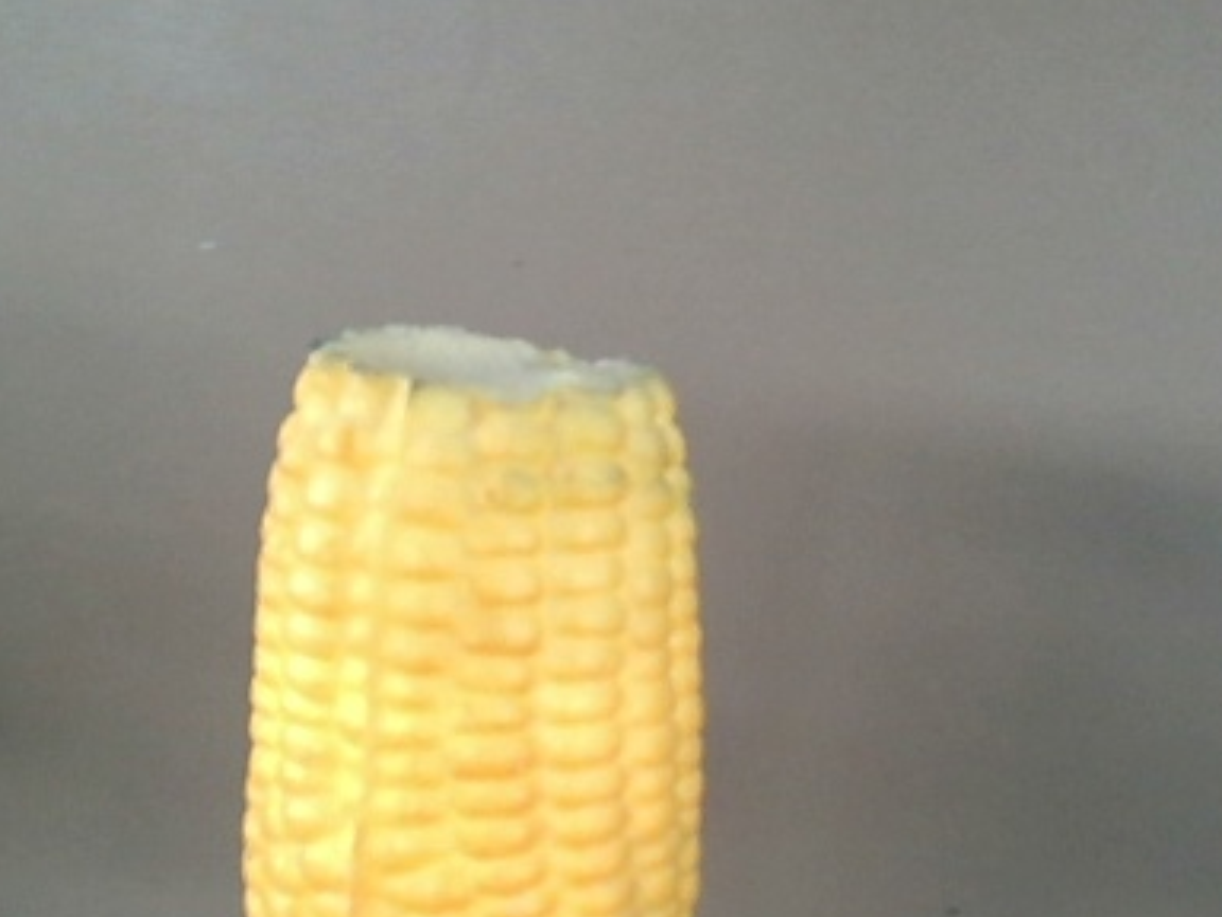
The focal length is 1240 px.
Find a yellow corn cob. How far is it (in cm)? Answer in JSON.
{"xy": [475, 635], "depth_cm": 10.7}
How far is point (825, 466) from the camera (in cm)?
32.5
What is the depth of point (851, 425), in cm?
32.2
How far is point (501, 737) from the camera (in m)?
0.109
